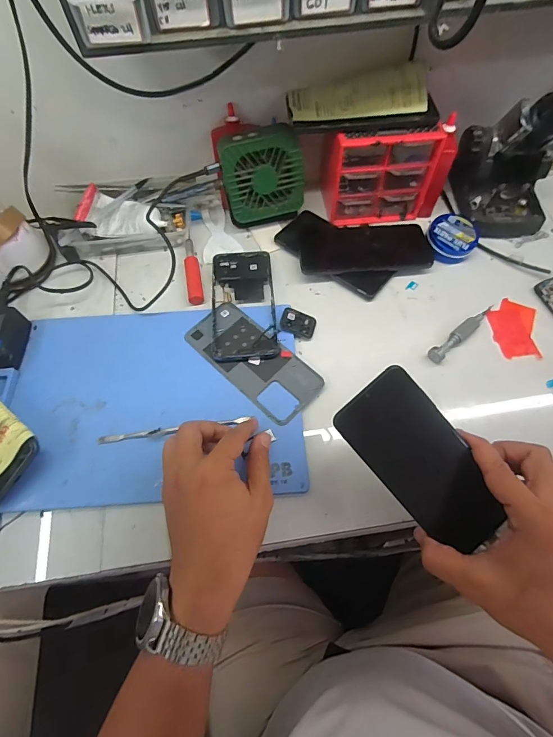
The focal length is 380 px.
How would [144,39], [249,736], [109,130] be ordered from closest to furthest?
[144,39]
[249,736]
[109,130]

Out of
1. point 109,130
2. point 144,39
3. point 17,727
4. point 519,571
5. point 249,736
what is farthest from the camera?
point 109,130

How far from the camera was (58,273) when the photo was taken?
1.630 ft

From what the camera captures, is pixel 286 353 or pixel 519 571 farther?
pixel 286 353

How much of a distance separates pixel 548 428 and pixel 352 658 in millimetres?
332

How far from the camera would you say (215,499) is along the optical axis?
0.294 metres

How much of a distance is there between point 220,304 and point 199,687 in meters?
0.367

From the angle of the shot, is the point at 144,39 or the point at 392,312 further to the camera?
the point at 392,312

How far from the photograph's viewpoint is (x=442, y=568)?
294 mm

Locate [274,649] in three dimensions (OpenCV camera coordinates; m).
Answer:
(-0.002, 0.345, 0.471)

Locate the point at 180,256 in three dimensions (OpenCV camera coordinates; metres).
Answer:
(-0.125, -0.146, 0.499)

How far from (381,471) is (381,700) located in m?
0.210

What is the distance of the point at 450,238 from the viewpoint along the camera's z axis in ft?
1.597

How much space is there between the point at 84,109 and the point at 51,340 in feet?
0.916

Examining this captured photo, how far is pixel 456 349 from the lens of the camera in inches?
17.14

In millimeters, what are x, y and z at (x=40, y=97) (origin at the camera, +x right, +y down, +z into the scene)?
(-271, -310, 438)

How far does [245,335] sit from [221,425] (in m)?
0.122

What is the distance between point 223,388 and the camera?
0.419 metres

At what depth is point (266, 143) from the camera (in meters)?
0.448

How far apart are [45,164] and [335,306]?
1.340 ft

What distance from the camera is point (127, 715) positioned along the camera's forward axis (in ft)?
0.910

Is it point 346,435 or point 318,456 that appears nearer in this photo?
point 346,435

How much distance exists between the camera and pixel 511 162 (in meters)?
0.513
